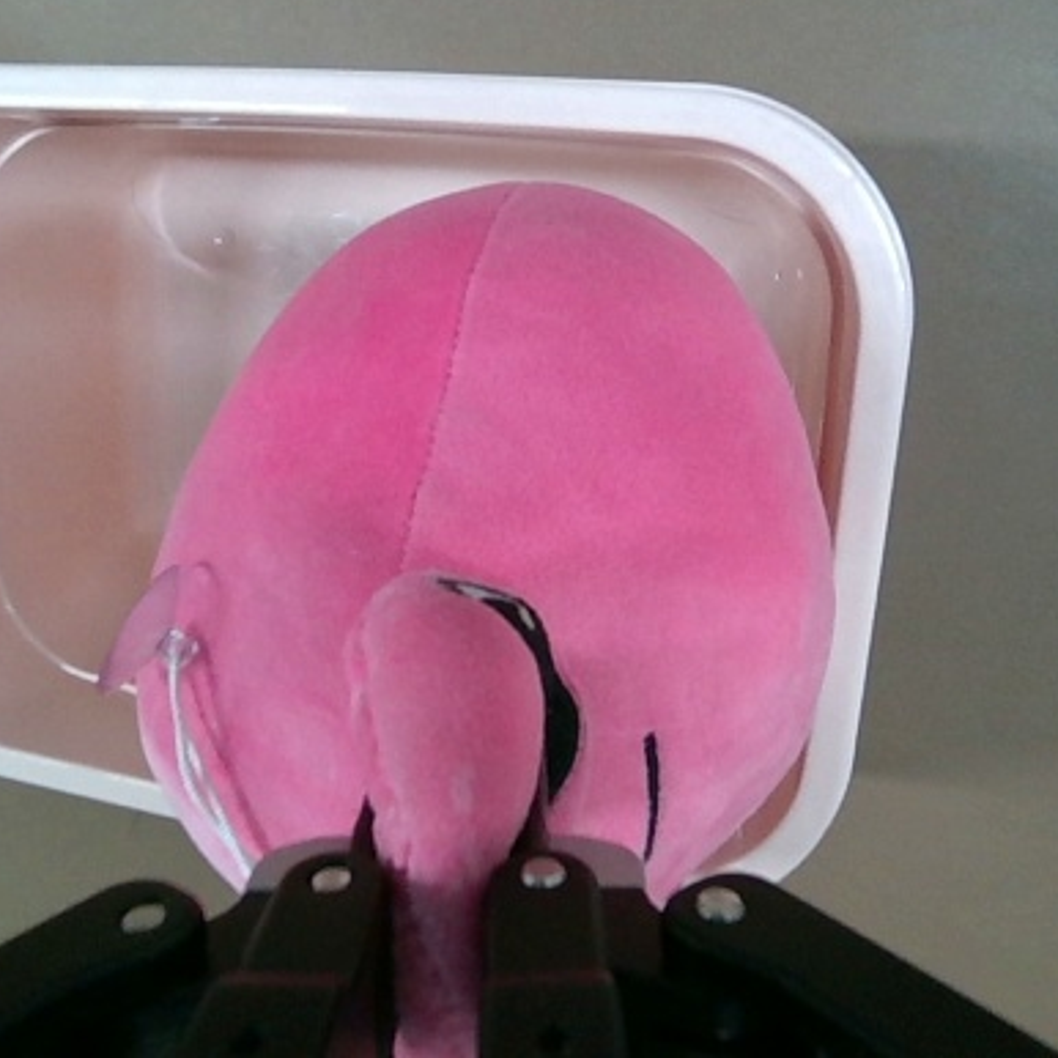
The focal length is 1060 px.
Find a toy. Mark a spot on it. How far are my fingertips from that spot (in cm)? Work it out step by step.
Where the fingertips would meet: pixel (463, 790), depth ≈ 16.4 cm
Toy: pixel (500, 538), depth ≈ 16.6 cm
Ahead = object depth − fingertip depth = 16.6 − 16.4 = 0.2 cm
Right of the fingertips ≈ 0.6 cm
Down from the fingertips ≈ -3.9 cm
Total distance = √(ahead² + right² + down²) = √(0.2² + 0.6² + (-3.9)²) = 4.0 cm
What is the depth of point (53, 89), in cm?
29.7
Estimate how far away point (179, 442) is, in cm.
46.7
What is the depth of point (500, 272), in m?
0.20
